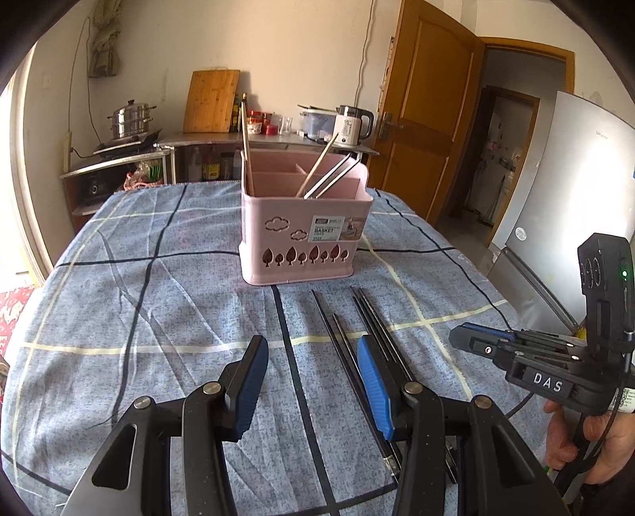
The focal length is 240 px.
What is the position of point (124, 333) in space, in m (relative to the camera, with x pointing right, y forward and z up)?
(-0.196, 0.191, -0.058)

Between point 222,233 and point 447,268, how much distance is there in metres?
0.377

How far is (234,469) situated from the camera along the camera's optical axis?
13.0cm

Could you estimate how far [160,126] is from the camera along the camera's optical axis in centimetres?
112.7

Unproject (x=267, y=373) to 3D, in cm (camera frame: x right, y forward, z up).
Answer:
(-4.2, 20.1, -8.4)

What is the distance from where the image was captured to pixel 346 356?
228mm

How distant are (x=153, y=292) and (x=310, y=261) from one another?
19.7cm

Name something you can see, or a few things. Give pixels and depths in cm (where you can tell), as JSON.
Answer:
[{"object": "kettle", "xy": [351, 125], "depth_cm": 110.2}, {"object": "wooden door", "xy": [424, 131], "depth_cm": 129.2}, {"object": "steamer pot", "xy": [131, 118]}, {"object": "cutting board", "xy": [212, 101], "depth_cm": 110.9}, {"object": "counter", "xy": [270, 139], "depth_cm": 114.2}, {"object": "fridge", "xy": [575, 190]}]

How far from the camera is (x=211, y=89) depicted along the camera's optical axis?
1061mm

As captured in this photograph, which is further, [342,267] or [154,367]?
[342,267]

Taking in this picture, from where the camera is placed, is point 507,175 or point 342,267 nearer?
point 342,267

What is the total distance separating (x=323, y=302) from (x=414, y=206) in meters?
1.693

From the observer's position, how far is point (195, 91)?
1.038m

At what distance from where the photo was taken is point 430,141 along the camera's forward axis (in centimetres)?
134.9

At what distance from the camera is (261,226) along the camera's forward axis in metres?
0.244

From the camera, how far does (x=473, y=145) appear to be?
2318 millimetres

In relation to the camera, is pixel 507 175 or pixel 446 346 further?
pixel 507 175

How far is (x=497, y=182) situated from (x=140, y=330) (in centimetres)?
426.5
